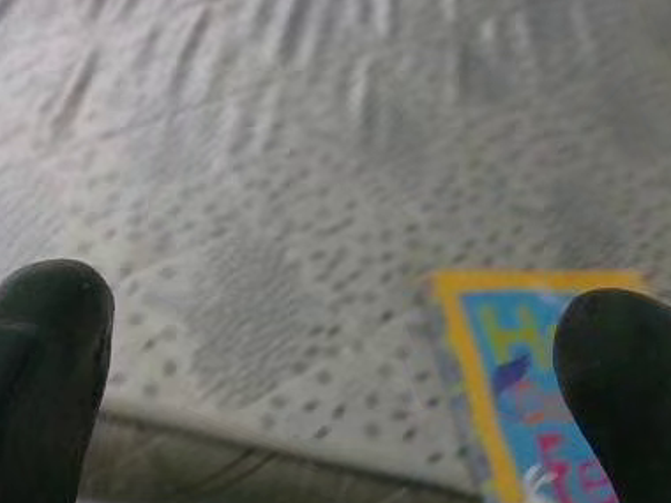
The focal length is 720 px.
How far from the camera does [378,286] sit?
46.2cm

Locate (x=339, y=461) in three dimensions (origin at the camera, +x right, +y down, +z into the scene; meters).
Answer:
(0.002, 0.114, 0.387)

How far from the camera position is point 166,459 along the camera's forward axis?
14.74 inches

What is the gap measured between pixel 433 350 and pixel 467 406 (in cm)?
4.1

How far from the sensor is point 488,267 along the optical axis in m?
0.499

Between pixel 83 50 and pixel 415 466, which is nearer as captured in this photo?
pixel 415 466

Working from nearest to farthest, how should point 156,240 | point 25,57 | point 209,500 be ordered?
point 209,500 → point 156,240 → point 25,57

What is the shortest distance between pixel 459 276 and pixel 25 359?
1.387ft

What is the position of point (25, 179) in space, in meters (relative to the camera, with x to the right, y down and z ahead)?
(-0.190, -0.044, 0.430)

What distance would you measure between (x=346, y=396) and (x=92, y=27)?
330 mm

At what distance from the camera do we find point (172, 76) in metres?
0.516

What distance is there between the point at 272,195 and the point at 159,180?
0.074 meters

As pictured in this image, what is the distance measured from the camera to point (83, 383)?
3.45 inches

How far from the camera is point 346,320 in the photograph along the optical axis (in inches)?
17.29

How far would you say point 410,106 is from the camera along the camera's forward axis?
1.886 ft

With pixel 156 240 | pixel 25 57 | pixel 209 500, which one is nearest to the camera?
pixel 209 500

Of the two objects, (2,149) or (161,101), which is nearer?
(2,149)

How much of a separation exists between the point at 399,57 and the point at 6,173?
332 mm

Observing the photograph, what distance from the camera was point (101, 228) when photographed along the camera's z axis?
0.425 meters

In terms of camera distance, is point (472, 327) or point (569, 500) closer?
point (569, 500)

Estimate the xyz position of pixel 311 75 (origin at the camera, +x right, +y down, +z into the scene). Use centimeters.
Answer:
(-1.9, -13.7, 56.1)

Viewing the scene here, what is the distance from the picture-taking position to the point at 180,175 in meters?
0.466

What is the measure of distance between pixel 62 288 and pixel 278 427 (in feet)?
1.020
